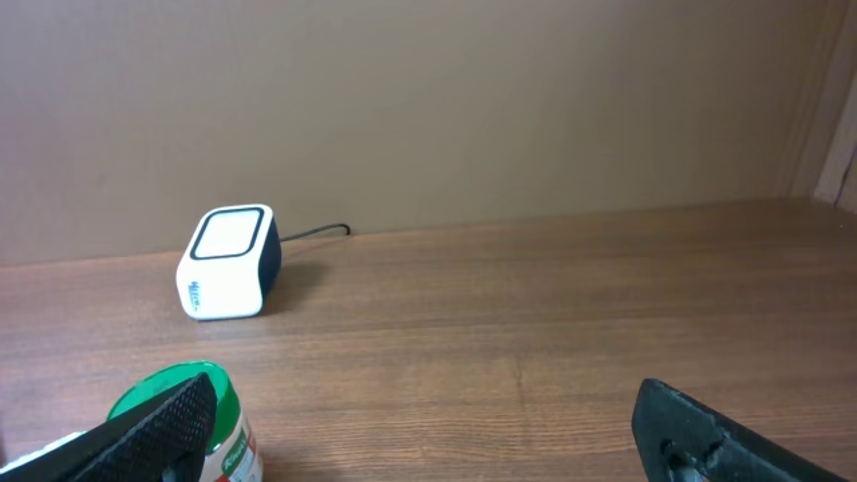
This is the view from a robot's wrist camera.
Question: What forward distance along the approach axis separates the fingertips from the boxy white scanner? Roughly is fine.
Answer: 33 cm

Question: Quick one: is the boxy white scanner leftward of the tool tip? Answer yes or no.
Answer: yes

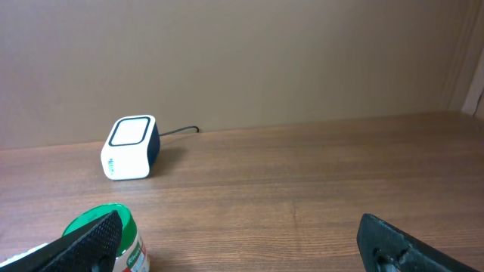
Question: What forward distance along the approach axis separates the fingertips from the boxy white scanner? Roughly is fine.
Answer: 33 cm

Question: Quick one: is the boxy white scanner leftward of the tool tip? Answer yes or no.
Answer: yes

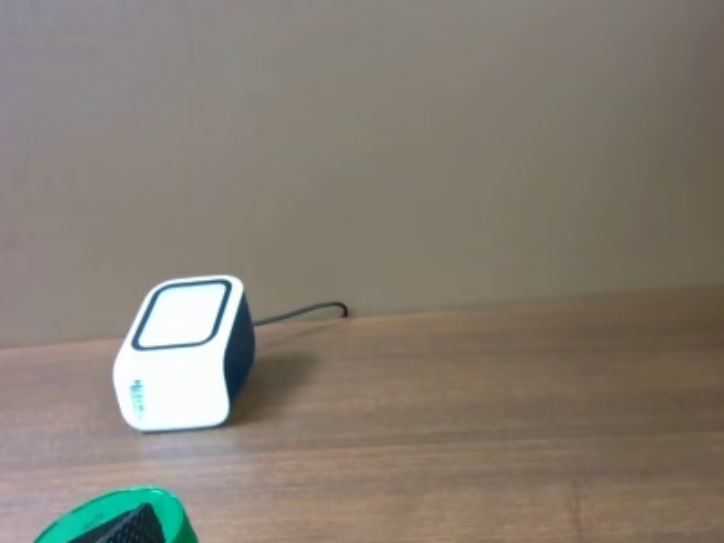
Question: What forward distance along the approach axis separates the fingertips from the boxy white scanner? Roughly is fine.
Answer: 33 cm

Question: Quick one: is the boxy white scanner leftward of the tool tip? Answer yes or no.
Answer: yes

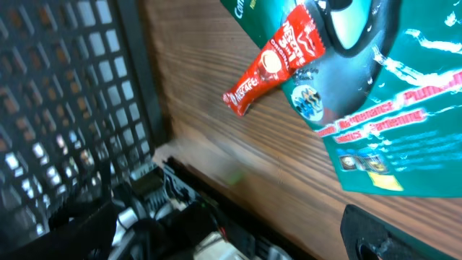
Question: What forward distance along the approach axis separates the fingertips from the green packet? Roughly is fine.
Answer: 6 cm

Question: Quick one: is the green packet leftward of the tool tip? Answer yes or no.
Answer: no

